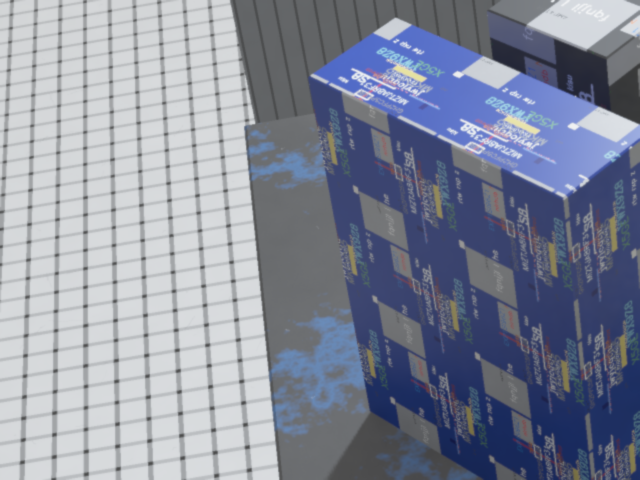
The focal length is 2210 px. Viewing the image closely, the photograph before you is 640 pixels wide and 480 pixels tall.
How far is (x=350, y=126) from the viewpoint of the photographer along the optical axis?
3.213 ft

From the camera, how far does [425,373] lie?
1049 mm

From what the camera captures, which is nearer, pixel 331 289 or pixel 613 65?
pixel 613 65

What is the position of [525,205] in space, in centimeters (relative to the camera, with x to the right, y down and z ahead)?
(8.5, -1.4, 91.2)

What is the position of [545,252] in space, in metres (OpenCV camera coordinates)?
(0.094, 0.005, 0.919)

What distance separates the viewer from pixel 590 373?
0.955 metres

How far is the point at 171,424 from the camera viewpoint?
7.770ft

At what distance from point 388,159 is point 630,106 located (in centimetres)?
11.5

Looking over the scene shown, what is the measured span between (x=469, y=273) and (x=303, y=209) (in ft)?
0.946

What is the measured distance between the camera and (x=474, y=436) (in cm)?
104.7

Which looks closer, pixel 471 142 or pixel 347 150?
pixel 471 142

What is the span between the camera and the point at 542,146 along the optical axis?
0.918 m

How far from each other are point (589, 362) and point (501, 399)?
0.071 meters

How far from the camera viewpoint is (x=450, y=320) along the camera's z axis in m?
1.006

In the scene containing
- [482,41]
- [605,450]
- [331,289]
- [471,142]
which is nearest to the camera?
[471,142]

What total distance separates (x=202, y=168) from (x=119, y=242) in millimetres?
158

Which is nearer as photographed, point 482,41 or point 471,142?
point 471,142

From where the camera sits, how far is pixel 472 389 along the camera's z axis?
1.025 m

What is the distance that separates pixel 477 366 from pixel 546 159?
0.447 ft

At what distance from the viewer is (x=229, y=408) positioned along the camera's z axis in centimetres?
237.4

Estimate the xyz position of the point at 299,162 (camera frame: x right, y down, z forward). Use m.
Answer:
(-0.012, -0.045, 1.284)

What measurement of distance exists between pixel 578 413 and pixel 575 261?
87mm

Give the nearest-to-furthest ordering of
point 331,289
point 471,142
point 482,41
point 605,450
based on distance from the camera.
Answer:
point 471,142 → point 605,450 → point 331,289 → point 482,41
